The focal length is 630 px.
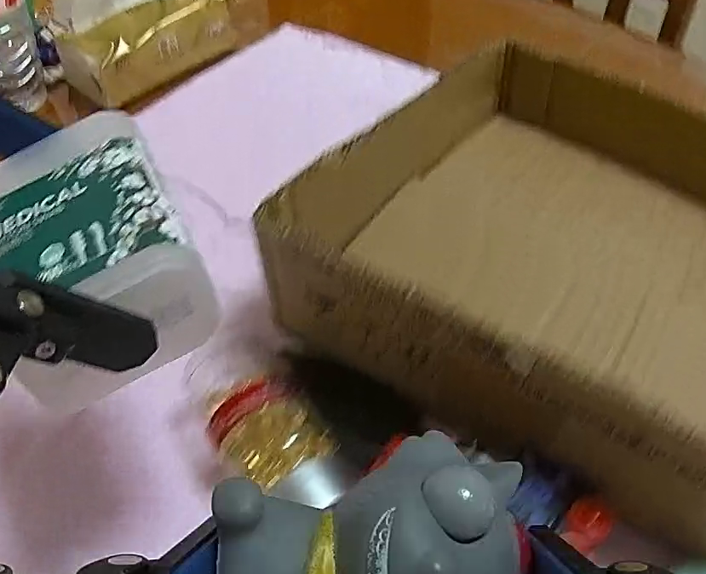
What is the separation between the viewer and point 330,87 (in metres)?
0.488

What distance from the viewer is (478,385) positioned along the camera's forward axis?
24.6cm

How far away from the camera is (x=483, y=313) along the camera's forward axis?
1.021ft

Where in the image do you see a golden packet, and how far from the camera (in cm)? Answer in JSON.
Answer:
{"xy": [147, 37], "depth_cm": 47.3}

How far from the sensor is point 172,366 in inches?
12.33

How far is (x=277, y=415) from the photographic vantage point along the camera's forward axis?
0.245m

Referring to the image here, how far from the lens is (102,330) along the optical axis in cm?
13.6

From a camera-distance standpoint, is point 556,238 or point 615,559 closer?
point 615,559

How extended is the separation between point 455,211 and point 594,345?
0.114m

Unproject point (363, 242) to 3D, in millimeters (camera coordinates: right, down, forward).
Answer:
(5, -25, 347)

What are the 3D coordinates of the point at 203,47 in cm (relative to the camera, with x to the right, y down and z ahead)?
(-12.9, -21.2, 51.7)

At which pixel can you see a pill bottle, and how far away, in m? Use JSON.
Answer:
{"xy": [275, 437], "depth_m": 0.240}

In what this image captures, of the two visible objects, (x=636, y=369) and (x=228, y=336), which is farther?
(x=228, y=336)

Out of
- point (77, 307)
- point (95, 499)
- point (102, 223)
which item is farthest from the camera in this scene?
point (95, 499)

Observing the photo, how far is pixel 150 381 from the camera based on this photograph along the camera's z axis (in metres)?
0.308

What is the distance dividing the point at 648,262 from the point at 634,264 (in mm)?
10

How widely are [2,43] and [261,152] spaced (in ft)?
0.865

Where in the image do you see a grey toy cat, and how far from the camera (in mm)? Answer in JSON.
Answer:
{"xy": [377, 569], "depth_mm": 103}

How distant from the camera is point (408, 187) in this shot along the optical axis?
0.373 m
